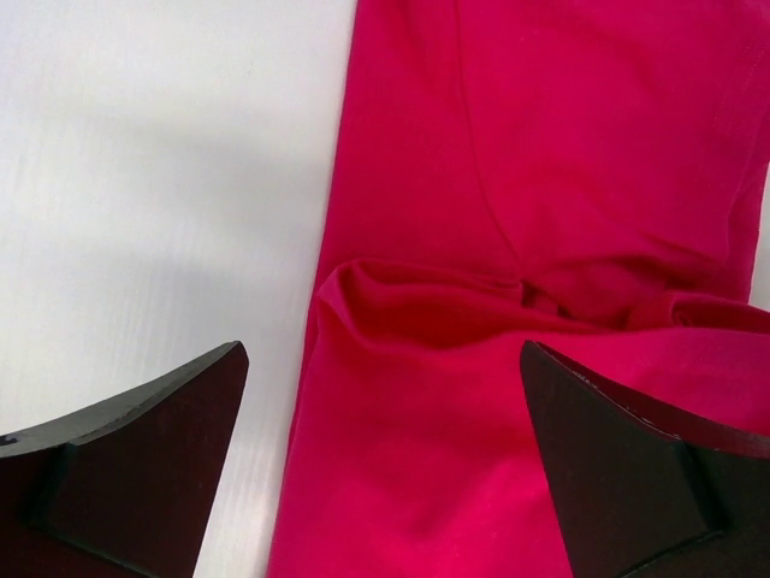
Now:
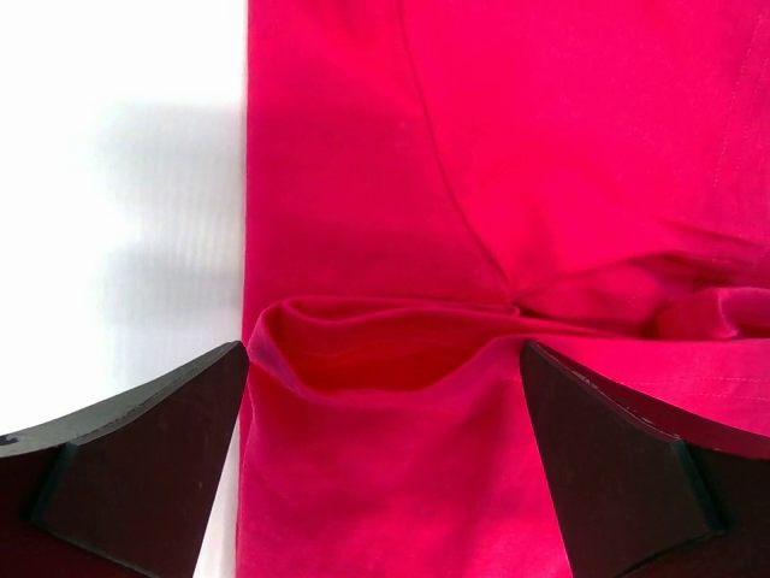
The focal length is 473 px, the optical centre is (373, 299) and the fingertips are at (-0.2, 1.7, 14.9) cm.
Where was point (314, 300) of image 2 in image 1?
[374, 262]
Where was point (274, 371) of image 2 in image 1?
[340, 314]
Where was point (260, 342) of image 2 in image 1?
[332, 290]
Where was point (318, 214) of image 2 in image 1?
[382, 196]
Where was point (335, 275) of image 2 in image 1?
[390, 244]
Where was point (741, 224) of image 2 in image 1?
[704, 243]
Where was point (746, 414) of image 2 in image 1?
[695, 384]
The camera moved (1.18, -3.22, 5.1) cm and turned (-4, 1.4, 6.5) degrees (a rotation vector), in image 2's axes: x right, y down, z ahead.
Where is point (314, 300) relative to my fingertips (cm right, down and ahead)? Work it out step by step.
Same point in image 1: (374, 262)
Lens distortion: small
With the camera's turn undone = (374, 262) rotated by (4, -1.4, -6.5) degrees = (356, 229)
Parallax in y = 229 - 300 = -71 px
Pixels from centre = 229 - 299 = -70 px
Depth = (focal length · move down - pixels from centre · move ahead) / parallax = (473 · (-3.22) - (-70) · 5.1) / (-71) = (-1523.06 - (-357)) / (-71) = -1166.06 / (-71) = 16.4 cm
Right of the camera = (x - centre x) · depth / focal length = (314 - 373) · 16.4 / 473 = -2.0 cm
Down from the camera = (y - centre y) · depth / focal length = (300 - 299) · 16.4 / 473 = 0.0 cm
From the fingertips = (right, down, depth) - fingertips = (-2.0, 0.0, 16.4) - (-0.2, 1.7, 14.9) = (-1.8, -1.7, 1.5) cm
Between the fingers? no
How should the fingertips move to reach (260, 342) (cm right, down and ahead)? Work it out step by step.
Same point in image 1: (332, 290)
Lens distortion: small
With the camera's turn undone = (332, 290) rotated by (4, -1.4, -6.5) degrees = (318, 262)
Parallax in y = 262 - 342 = -80 px
Pixels from centre = 262 - 299 = -37 px
Depth = (focal length · move down - pixels from centre · move ahead) / parallax = (473 · (-3.22) - (-37) · 5.1) / (-80) = (-1523.06 - (-188.7)) / (-80) = -1334.36 / (-80) = 16.7 cm
Right of the camera = (x - centre x) · depth / focal length = (260 - 373) · 16.7 / 473 = -4.0 cm
Down from the camera = (y - centre y) · depth / focal length = (342 - 299) · 16.7 / 473 = 1.5 cm
From the fingertips = (right, down, depth) - fingertips = (-4.0, 1.5, 16.7) - (-0.2, 1.7, 14.9) = (-3.8, -0.2, 1.8) cm
Between the fingers? maybe
